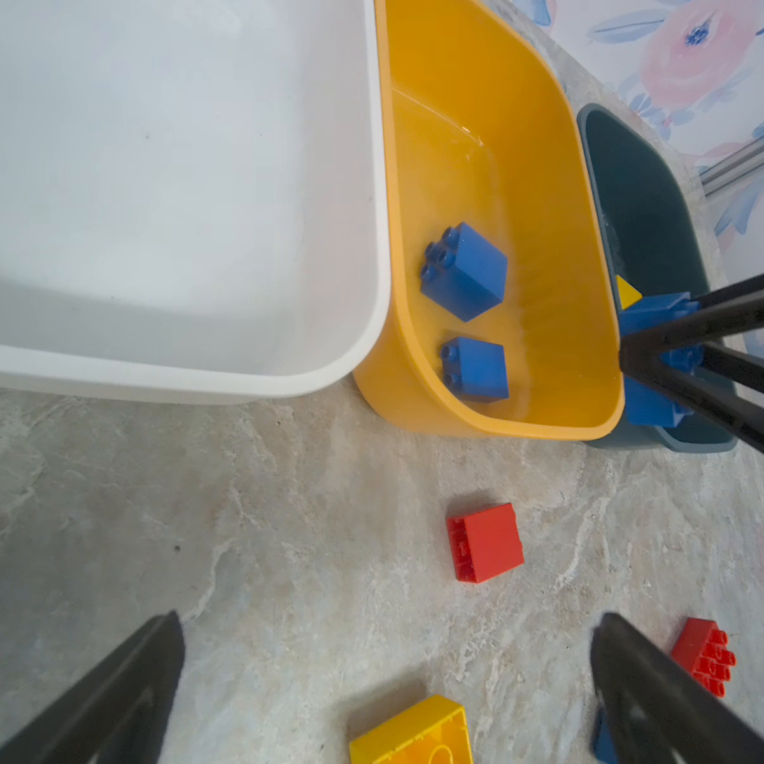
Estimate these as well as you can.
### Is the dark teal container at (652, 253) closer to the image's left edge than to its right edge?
no

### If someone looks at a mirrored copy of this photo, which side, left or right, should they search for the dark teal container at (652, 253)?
left

